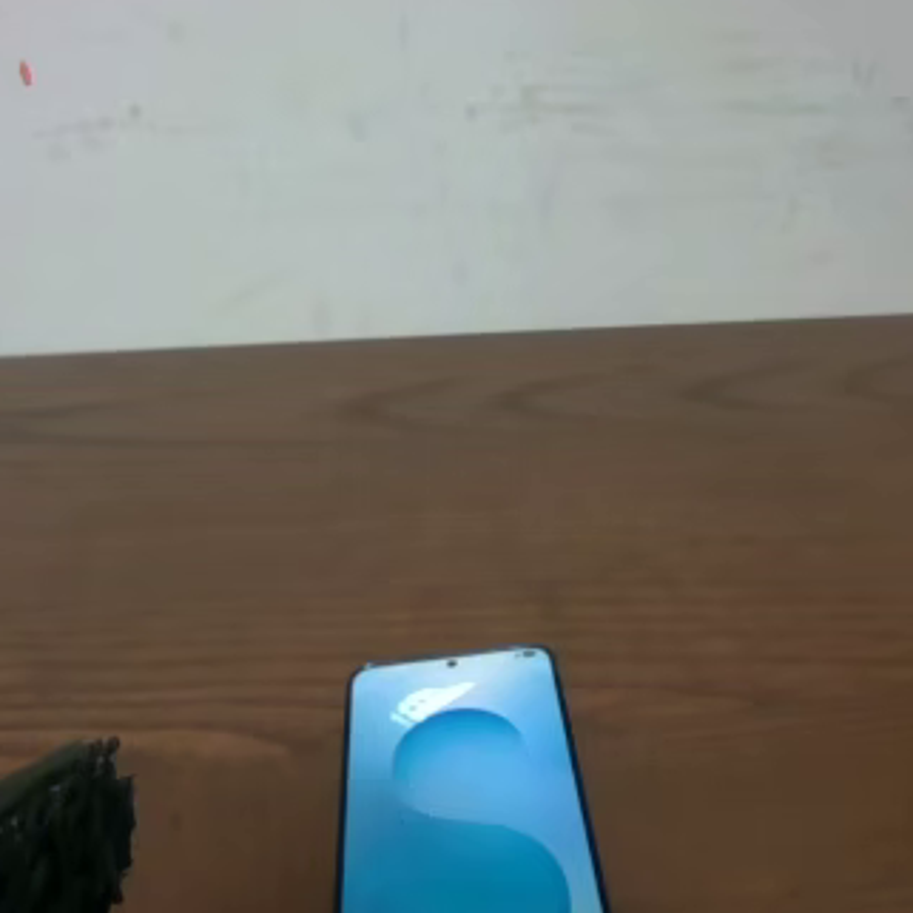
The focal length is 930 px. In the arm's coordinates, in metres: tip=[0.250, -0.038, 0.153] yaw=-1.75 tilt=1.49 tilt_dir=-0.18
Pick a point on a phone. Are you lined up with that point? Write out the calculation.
Phone: pixel (473, 908)
Spot straight below the gripper: below the image
Gap right in the image ≈ -0.026 m
Gap up in the image ≈ 0.090 m
Image right, in the arm's axes = (cos(yaw), sin(yaw)) = (cos(-1.75), sin(-1.75)) = (-0.178, -0.984)
Image up, in the arm's axes = (-sin(yaw), cos(yaw)) = (0.984, -0.178)
Move = gap right × image right + gap up × image up = -0.026 × (-0.178, -0.984) + 0.090 × (0.984, -0.178) = (0.093, 0.010) m
Target = tip + move = (0.250, -0.038) + (0.093, 0.010) = (0.343, -0.028) m
Length of the move = √(0.093² + 0.010²) = 0.094 m
Lined up (within 0.02 m)? 0.094 ≥ 0.02, so no
